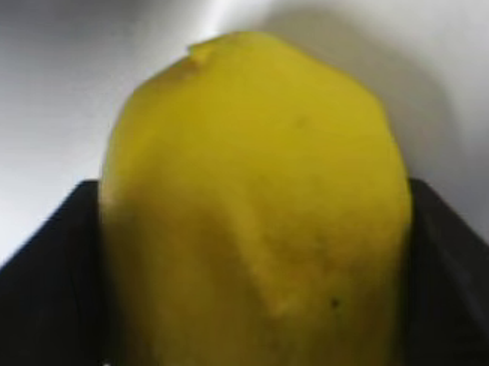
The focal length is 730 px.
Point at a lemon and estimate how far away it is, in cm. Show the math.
Position in the image: (255, 197)
Edge pixels: (105, 247), (404, 247)
Size in pixels = 404 - 105 = 299 px
Physical size ≈ 4.2 cm
Distance from the camera = focal length · physical size / size in pixels = 730 · 4.2 / 299 = 10.3 cm
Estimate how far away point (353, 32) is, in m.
0.130
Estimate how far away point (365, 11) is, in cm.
12.8
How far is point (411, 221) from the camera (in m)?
0.105
